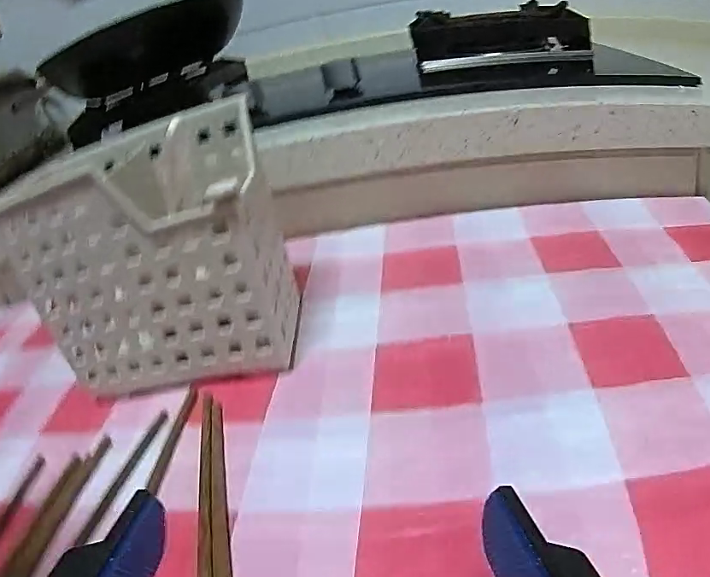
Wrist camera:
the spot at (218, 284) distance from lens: 26.9 cm
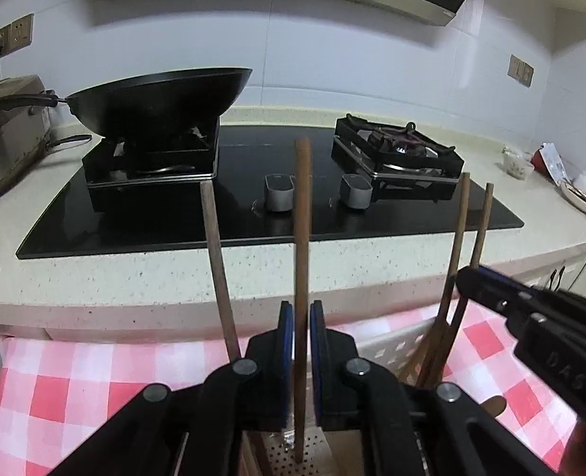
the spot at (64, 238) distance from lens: 27.4 cm
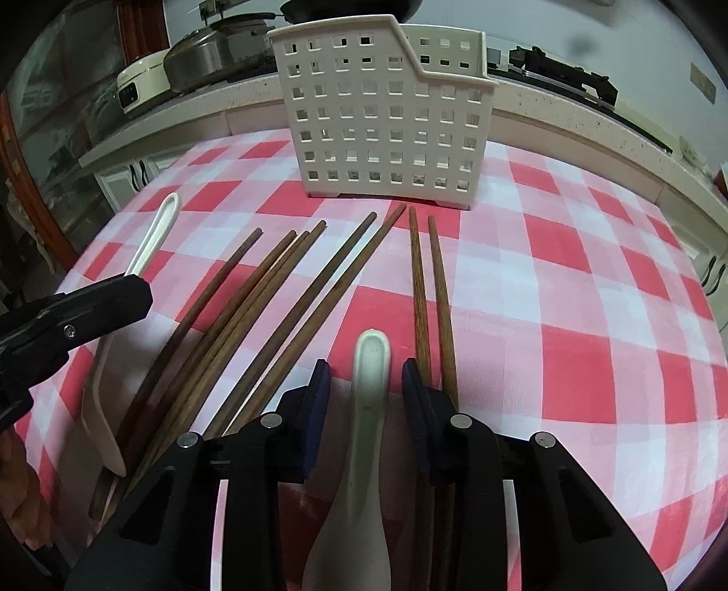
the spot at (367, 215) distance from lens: 20.4 cm
